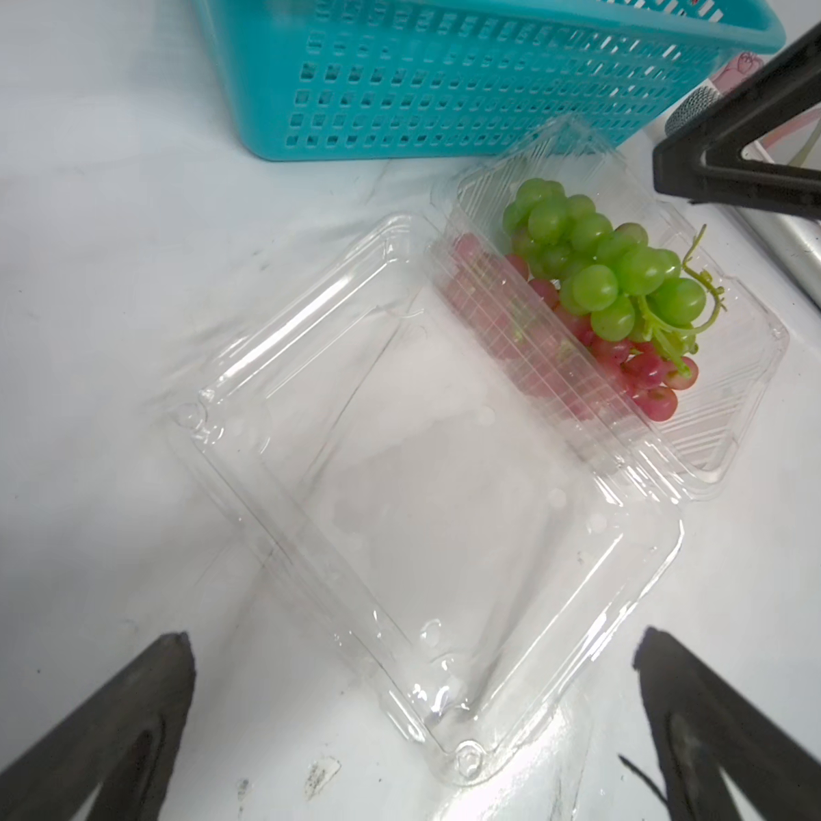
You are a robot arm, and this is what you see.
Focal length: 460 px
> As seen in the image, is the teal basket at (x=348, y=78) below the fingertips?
No.
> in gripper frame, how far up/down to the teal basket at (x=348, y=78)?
Go 11.4 centimetres up.
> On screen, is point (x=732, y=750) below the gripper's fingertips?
Yes.
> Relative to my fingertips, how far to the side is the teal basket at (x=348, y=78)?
Best guess: 2.9 centimetres to the left.
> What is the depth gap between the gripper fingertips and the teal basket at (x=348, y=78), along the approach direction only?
Around 17.0 centimetres to go.
